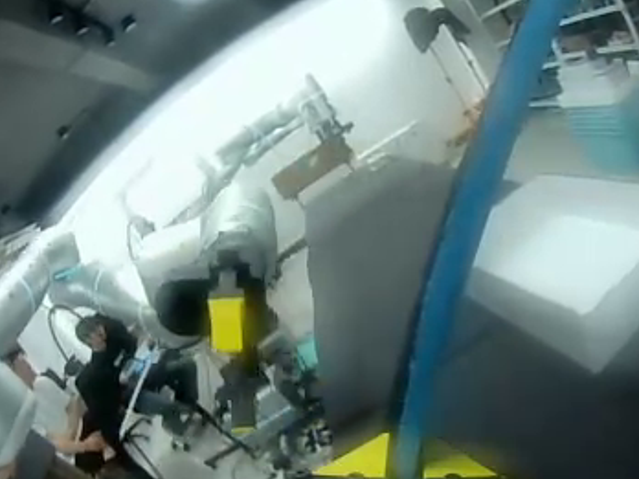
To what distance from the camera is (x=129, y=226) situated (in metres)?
1.799

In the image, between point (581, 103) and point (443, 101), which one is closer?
point (581, 103)

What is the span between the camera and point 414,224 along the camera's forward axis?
1171 millimetres

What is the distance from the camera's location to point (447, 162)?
4596 mm

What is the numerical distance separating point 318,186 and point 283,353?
90.67 inches

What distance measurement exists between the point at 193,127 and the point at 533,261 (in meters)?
4.287

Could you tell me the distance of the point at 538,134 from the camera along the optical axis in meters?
3.509

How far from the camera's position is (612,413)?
0.303 meters

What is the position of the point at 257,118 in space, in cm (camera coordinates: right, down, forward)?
(-27.0, -50.1, 155.2)

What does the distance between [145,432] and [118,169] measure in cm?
286.4

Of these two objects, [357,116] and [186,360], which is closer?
[186,360]

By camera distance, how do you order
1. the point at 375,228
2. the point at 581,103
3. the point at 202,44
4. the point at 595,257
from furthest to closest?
the point at 202,44 > the point at 581,103 > the point at 375,228 > the point at 595,257

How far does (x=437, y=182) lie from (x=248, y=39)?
3.684 m

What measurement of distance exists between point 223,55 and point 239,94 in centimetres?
53.6

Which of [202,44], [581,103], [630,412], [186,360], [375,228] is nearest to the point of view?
[630,412]

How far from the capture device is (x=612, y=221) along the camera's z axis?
434 millimetres

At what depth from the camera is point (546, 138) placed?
3284 mm

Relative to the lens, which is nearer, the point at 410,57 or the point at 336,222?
the point at 336,222

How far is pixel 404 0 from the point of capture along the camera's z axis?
415.9 centimetres

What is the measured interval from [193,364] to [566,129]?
400.7cm

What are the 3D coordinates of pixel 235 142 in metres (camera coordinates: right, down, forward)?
(-0.343, -0.388, 1.500)

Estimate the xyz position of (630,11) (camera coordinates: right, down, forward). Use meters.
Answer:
(2.211, -1.950, 1.910)

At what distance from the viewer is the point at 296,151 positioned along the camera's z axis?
169.45 inches
